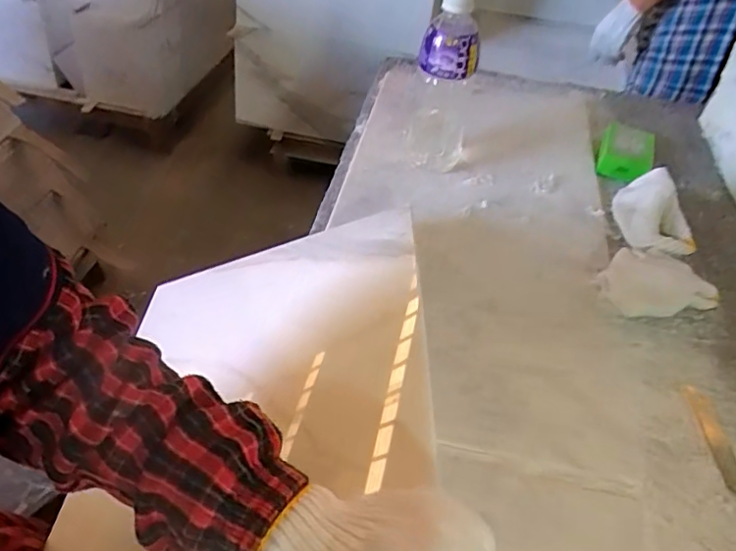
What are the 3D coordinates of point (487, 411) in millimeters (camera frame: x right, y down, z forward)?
(99, 112, 456)

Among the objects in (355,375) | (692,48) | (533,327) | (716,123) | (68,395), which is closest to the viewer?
(68,395)

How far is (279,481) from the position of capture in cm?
30.1

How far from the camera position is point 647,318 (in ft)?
1.746

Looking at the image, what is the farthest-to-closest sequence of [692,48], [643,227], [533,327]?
1. [692,48]
2. [643,227]
3. [533,327]

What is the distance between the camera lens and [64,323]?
291 mm

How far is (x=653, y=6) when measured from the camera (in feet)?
3.655

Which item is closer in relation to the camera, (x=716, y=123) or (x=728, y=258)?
(x=728, y=258)

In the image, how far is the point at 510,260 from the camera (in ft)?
1.904

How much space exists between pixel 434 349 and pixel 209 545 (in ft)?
0.897

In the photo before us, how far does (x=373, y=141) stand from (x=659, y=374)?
42.7cm

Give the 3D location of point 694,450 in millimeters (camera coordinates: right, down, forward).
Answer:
(265, 142, 447)

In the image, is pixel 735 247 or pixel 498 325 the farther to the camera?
pixel 735 247

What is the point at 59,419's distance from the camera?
0.299 metres

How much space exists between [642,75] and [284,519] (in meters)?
1.242

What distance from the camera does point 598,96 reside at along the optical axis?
822mm

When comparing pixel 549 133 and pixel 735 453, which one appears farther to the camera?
pixel 549 133

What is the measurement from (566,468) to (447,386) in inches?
4.34

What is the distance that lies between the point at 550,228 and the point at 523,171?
11.2cm

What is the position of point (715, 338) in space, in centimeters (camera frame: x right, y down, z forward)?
(33.5, 6.1, 53.1)

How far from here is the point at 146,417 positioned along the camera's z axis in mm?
304

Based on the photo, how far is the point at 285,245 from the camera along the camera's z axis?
22.99 inches

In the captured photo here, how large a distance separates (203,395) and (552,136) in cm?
64.5
